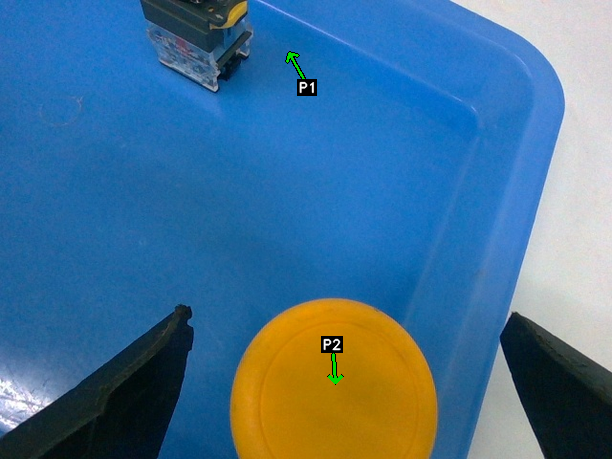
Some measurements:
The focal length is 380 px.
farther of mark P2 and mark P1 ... Mark P1
